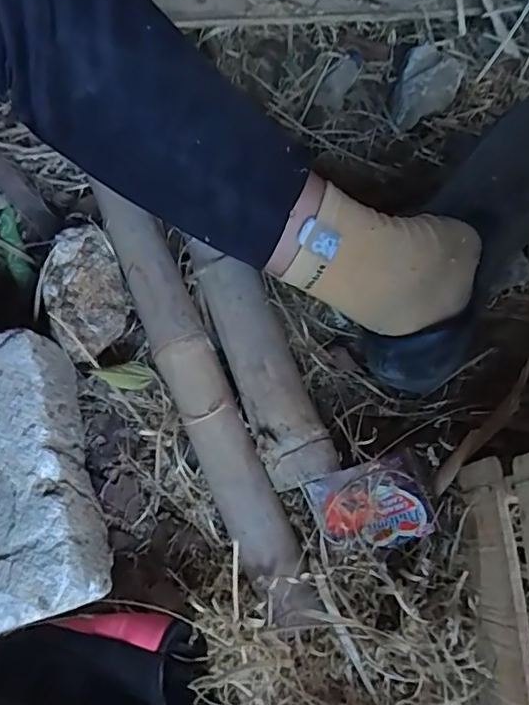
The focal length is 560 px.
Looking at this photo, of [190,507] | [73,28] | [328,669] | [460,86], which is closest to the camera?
[73,28]

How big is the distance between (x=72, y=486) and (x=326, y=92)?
0.45m

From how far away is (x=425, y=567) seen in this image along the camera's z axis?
41.0 centimetres

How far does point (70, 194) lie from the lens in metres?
0.55

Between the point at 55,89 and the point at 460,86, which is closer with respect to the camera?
the point at 55,89

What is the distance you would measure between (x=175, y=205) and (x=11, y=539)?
25.9 centimetres

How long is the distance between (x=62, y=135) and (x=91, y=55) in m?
0.06

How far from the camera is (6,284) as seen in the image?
0.52 metres

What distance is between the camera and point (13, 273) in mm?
523

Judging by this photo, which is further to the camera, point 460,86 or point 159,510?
point 460,86

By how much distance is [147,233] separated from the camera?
0.49m

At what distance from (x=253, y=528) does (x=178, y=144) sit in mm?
283

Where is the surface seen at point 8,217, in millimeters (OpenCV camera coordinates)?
(-249, -131, 540)

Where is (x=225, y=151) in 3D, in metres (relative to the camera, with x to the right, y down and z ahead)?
(-0.027, -0.140, 0.389)

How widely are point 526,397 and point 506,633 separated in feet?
0.65

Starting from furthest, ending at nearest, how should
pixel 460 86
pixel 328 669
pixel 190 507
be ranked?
pixel 460 86
pixel 190 507
pixel 328 669

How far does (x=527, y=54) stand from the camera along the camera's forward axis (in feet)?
1.96

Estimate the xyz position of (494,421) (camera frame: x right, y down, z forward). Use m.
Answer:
(0.186, 0.056, 0.460)

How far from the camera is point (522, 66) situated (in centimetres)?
59.1

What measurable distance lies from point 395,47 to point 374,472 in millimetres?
453

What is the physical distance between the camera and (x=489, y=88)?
58.8cm

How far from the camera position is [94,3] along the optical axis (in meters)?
0.37

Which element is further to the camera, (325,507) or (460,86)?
(460,86)
